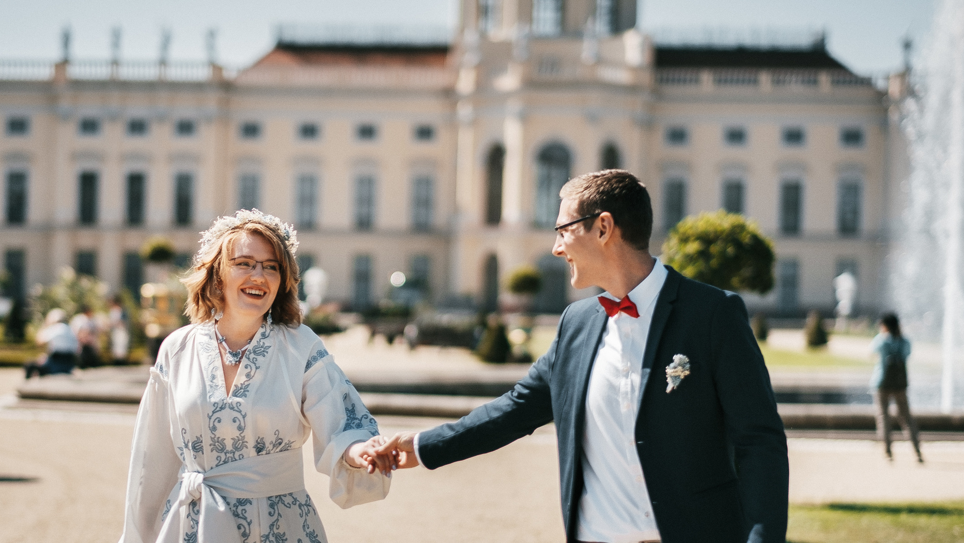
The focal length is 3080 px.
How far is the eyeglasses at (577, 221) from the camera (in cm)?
685.0
